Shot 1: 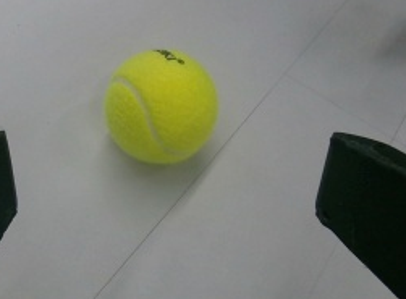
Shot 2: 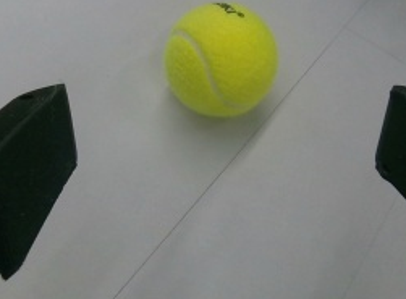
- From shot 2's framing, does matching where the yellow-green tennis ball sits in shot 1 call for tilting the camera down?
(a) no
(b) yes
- (a) no
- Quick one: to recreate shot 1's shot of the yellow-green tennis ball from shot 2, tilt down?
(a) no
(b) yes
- (a) no
